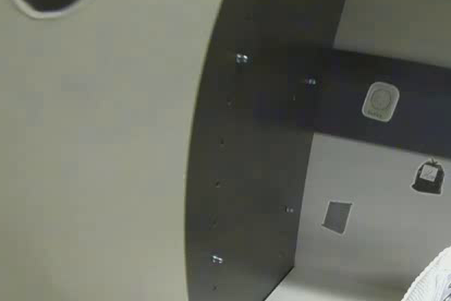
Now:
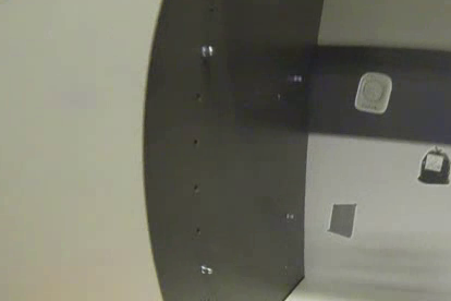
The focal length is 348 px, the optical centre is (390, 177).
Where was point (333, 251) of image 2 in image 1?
[324, 244]
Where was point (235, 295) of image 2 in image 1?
[235, 282]
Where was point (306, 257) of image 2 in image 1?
[298, 248]
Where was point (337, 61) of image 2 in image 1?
[349, 67]
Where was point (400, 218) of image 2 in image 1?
[391, 220]
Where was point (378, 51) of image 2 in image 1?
[389, 62]
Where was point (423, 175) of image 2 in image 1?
[417, 183]
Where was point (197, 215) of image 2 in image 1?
[215, 209]
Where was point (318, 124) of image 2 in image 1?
[324, 125]
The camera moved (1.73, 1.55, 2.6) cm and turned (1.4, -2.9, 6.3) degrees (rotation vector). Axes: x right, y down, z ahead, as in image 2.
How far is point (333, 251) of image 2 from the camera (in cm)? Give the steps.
Same point in image 1: (324, 244)
Lens distortion: too large to triangulate
Depth ≈ 41.9 cm
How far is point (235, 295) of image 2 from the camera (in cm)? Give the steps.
Same point in image 1: (235, 282)
Lens distortion: too large to triangulate
Depth ≈ 25.0 cm
